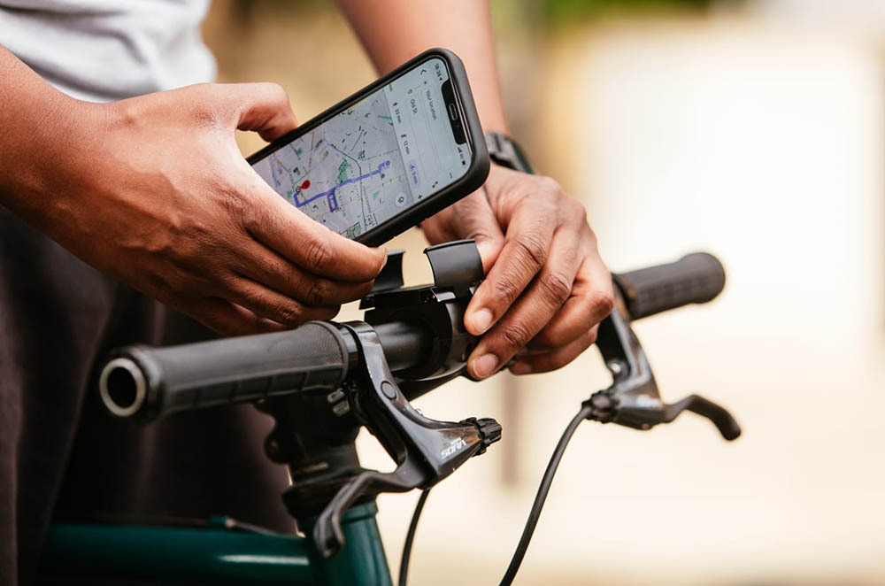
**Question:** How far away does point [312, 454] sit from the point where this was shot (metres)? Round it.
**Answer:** 0.80 metres

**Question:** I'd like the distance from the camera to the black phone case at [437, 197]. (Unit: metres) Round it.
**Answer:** 0.79 metres

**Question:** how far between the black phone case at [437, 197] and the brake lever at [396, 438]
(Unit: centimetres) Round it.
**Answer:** 15 centimetres

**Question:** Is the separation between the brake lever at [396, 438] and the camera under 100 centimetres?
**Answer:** Yes

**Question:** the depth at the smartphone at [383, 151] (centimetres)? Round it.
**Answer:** 83 centimetres

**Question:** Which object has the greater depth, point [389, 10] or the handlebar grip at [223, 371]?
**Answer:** Point [389, 10]

